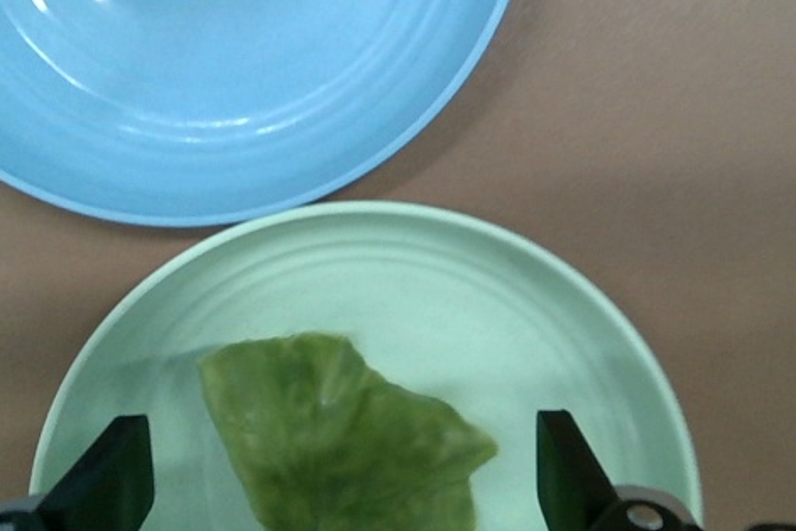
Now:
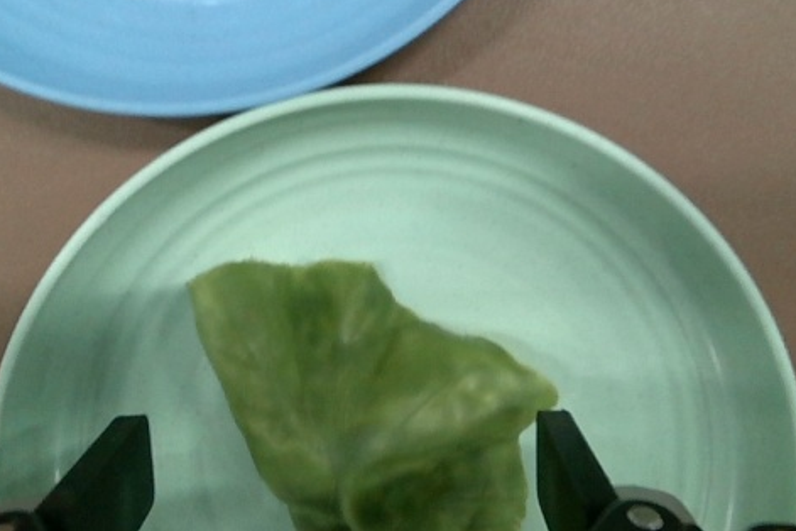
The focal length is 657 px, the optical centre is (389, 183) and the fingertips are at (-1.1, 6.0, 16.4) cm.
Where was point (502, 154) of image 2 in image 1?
[455, 248]
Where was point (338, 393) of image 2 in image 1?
[319, 446]
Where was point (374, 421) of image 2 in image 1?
[347, 470]
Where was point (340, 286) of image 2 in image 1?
[321, 356]
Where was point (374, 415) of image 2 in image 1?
[347, 464]
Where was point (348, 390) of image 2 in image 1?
[326, 443]
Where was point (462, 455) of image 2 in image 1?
[419, 496]
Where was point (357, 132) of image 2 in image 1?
[334, 231]
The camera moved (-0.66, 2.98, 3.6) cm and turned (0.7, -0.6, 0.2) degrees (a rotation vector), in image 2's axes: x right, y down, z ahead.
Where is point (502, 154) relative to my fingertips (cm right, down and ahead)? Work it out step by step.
Same point in image 1: (455, 248)
Lens distortion: small
Corrected for the turn = (455, 248) rotated by (-0.7, 0.6, -0.2) degrees = (462, 256)
Parallax in y = 256 − 154 = 102 px
Pixels from centre = 256 − 183 = 73 px
Depth = (focal length × move down − pixels from centre × move ahead) ÷ parallax = (657 × 2.98 − 73 × 3.6) ÷ 102 = (1957.86 − 262.8) ÷ 102 = 1695.06 ÷ 102 = 16.6 cm
Right of the camera = (x − centre x) × depth ÷ focal length = (502 − 389) × 16.6 ÷ 657 = 2.9 cm
Down from the camera = (y − centre y) × depth ÷ focal length = (154 − 183) × 16.6 ÷ 657 = -0.7 cm
Offset = (right, down, depth) − fingertips = (2.9, -0.7, 16.6) − (-1.1, 6.0, 16.4) = (4.0, -6.7, 0.2) cm
If I closed now, would that point be between the fingertips? no
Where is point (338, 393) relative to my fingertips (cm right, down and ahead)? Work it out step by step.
Same point in image 1: (319, 446)
Lens distortion: small
Corrected for the turn = (319, 446) rotated by (-0.7, 0.6, -0.2) degrees = (327, 455)
Parallax in y = 455 − 393 = 62 px
Pixels from centre = 455 − 183 = 272 px
Depth = (focal length × move down − pixels from centre × move ahead) ÷ parallax = (657 × 2.98 − 272 × 3.6) ÷ 62 = (1957.86 − 979.2) ÷ 62 = 978.66 ÷ 62 = 15.8 cm
Right of the camera = (x − centre x) × depth ÷ focal length = (338 − 389) × 15.8 ÷ 657 = -1.2 cm
Down from the camera = (y − centre y) × depth ÷ focal length = (393 − 183) × 15.8 ÷ 657 = 5.1 cm
Offset = (right, down, depth) − fingertips = (-1.2, 5.1, 15.8) − (-1.1, 6.0, 16.4) = (-0.1, -0.9, -0.6) cm
If I closed now, would that point be between the fingertips? yes
